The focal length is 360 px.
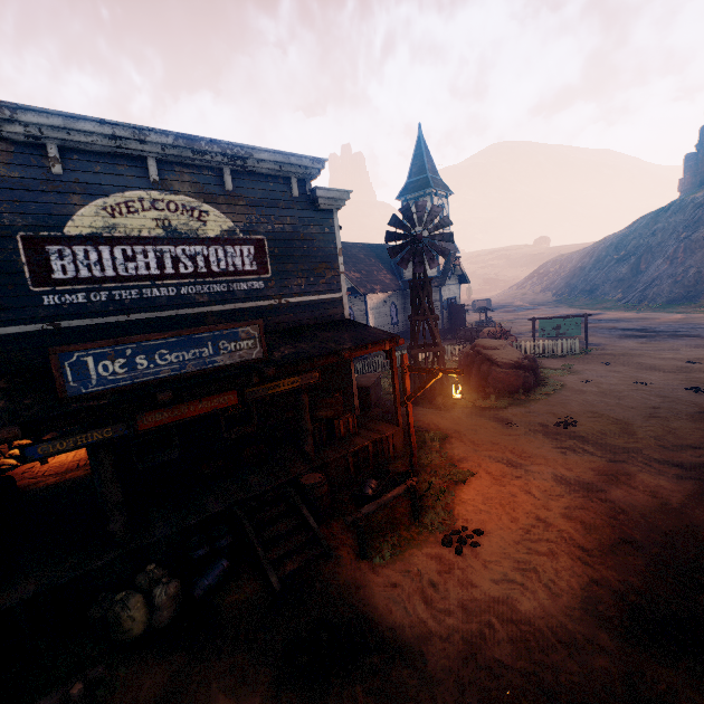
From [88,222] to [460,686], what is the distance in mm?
10011

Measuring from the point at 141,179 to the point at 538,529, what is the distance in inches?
437

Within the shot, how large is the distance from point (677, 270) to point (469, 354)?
130 feet

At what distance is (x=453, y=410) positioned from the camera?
14369mm

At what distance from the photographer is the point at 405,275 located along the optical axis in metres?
34.9

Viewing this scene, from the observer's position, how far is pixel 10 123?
6344mm

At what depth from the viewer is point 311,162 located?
1006 cm

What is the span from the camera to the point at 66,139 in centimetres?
684

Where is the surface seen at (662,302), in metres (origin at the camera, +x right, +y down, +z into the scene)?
(33.98, -5.48, 39.17)

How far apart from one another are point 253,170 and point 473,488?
9806 mm

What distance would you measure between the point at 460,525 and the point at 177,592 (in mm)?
5459

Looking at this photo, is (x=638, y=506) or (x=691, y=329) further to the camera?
(x=691, y=329)

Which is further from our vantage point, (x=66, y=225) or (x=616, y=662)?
(x=66, y=225)

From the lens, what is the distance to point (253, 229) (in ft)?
30.9

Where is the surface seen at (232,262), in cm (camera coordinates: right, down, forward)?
(-305, -231, 916)

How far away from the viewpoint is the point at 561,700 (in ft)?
14.1

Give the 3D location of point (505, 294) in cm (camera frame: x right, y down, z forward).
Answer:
(3120, -1174, 7258)

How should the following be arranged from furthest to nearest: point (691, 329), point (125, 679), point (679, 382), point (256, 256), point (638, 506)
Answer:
point (691, 329) > point (679, 382) > point (256, 256) > point (638, 506) > point (125, 679)

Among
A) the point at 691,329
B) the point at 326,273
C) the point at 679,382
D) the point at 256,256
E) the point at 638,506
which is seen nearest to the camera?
the point at 638,506

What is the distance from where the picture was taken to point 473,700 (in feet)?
14.4

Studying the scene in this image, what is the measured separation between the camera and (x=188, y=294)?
8541 millimetres

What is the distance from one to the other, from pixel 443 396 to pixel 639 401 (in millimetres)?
7131
